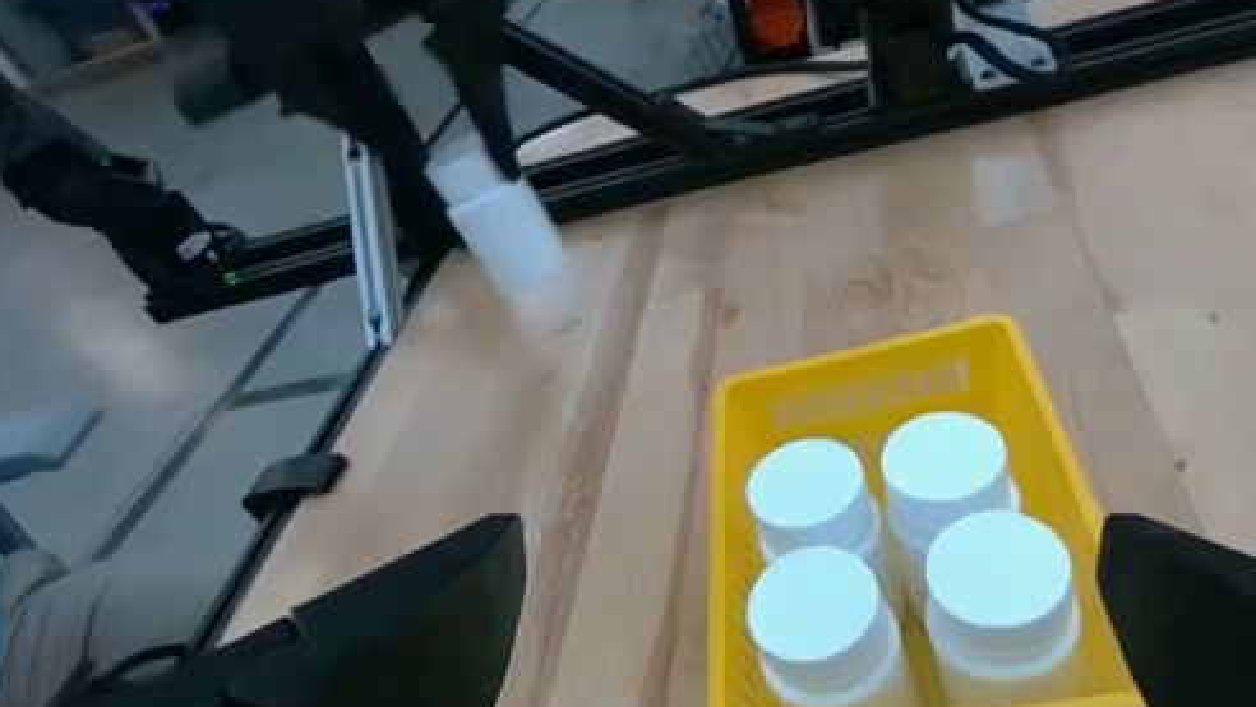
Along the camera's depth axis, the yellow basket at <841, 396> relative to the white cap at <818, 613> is farther.
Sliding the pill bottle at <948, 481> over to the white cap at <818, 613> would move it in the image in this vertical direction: down.
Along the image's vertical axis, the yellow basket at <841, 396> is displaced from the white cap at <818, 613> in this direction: up.
